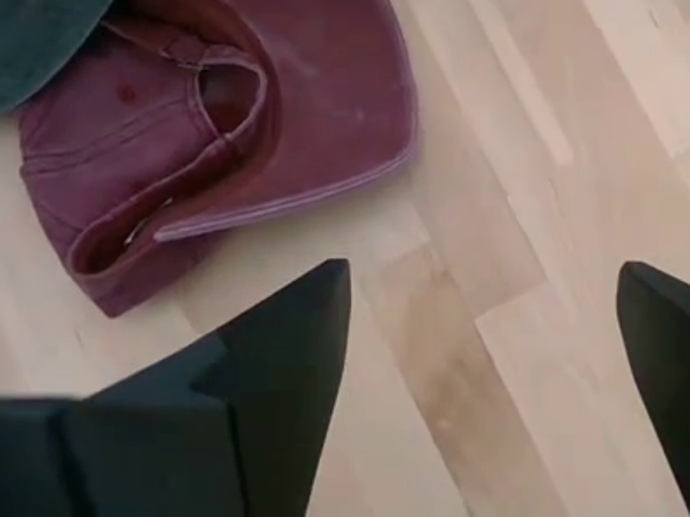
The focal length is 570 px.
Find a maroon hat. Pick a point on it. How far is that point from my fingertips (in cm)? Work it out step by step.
Where the fingertips would meet: at (486, 302), depth ≈ 10.9 cm
Maroon hat: at (227, 107), depth ≈ 31.4 cm
Ahead = object depth - fingertip depth = 31.4 - 10.9 = 20.5 cm
Right of the fingertips ≈ -12.3 cm
Down from the fingertips ≈ -7.3 cm
Total distance = sqrt(ahead^2 + right^2 + down^2) = sqrt(20.5^2 + (-12.3)^2 + (-7.3)^2) = 25.0 cm
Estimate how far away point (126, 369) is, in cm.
30.8
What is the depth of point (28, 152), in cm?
30.4
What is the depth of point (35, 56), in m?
0.297
